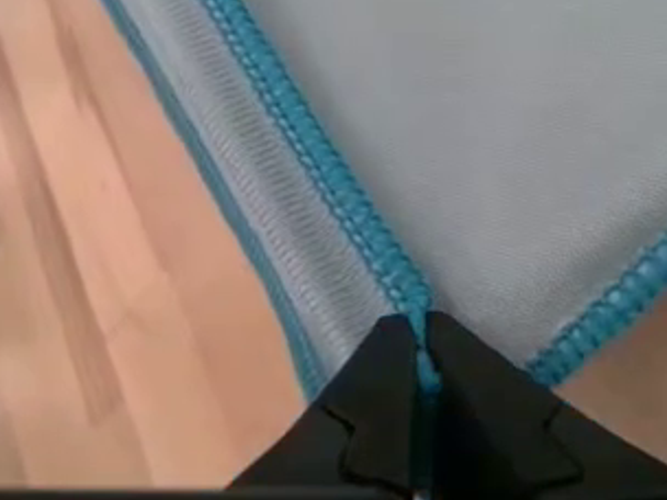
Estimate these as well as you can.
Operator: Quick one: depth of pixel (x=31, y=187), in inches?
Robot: 11.1 inches, roughly.
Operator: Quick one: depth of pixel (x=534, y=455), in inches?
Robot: 2.5 inches, roughly.
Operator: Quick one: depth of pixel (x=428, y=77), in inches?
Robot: 5.8 inches, roughly.
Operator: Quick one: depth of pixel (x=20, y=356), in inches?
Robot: 11.8 inches, roughly.
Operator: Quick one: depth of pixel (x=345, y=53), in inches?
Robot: 6.4 inches, roughly.
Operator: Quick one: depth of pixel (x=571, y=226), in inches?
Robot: 5.0 inches, roughly.
